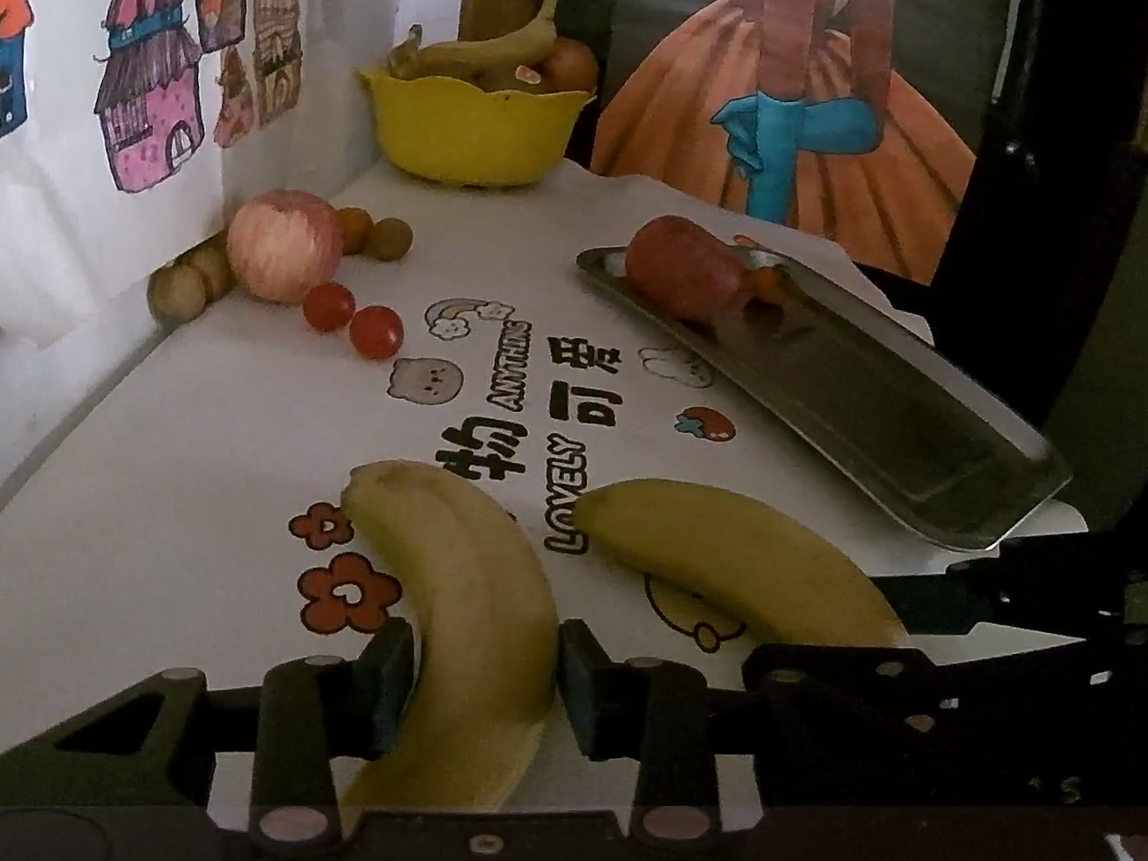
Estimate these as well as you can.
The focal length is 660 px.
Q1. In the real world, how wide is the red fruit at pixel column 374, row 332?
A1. around 2.5 centimeters

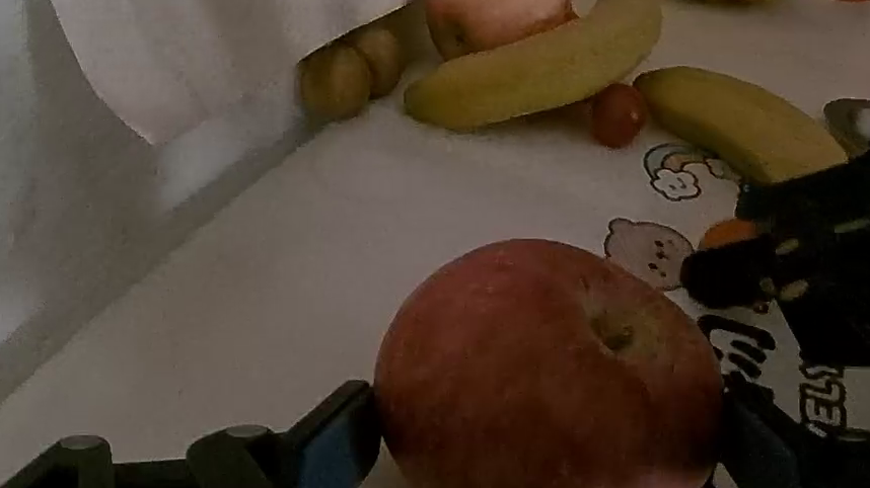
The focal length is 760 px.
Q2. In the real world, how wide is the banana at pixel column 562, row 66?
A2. around 3.0 centimeters

